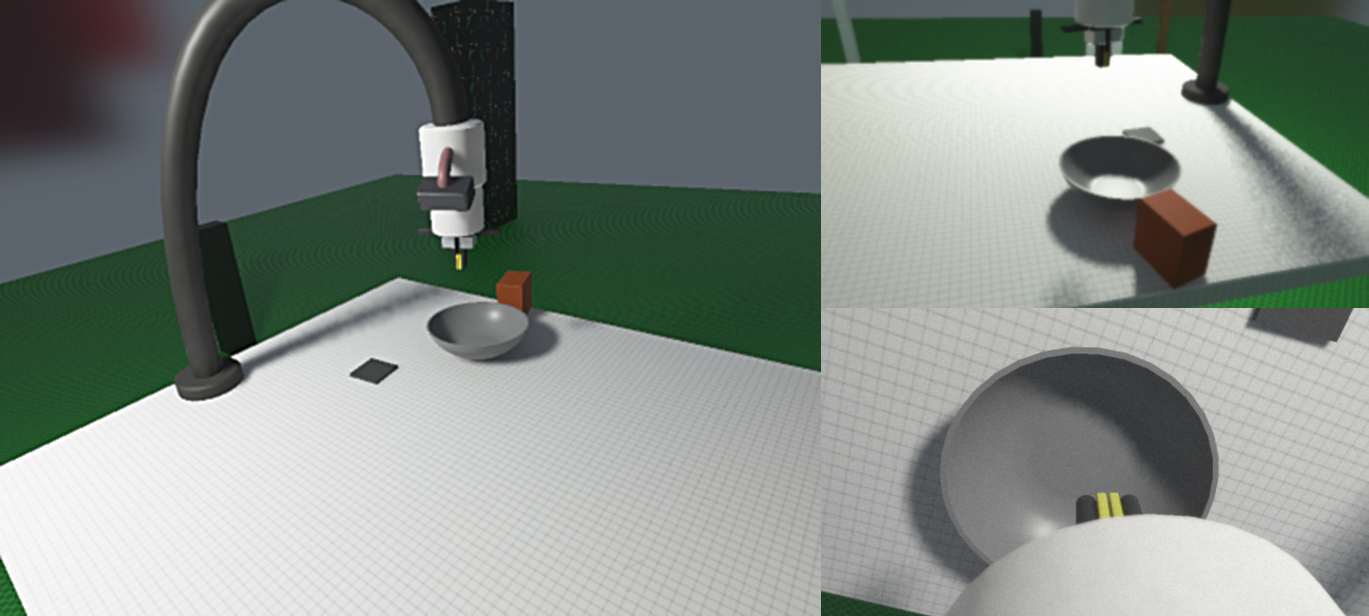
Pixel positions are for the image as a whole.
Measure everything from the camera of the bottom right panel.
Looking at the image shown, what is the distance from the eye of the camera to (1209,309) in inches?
9.03

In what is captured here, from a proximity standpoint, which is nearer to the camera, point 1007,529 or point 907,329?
point 907,329

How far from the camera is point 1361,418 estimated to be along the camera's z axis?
264 millimetres

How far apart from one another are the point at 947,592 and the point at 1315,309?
289mm

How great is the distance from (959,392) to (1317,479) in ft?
0.751

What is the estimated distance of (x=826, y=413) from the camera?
240mm

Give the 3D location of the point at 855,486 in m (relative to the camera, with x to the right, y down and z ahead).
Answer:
(-0.148, 0.015, 0.261)

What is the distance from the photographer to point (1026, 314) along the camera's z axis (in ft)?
0.734

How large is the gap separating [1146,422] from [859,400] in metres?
0.163

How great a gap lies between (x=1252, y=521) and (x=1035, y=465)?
0.150 metres

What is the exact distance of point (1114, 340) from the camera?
23.3 cm

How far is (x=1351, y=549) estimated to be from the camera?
12.16 inches

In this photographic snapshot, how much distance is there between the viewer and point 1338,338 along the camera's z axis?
0.774 ft

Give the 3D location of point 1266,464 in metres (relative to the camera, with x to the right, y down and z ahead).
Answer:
(0.107, 0.001, 0.273)

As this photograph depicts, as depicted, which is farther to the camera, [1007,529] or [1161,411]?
[1007,529]

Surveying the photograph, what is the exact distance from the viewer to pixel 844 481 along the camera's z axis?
0.259 metres
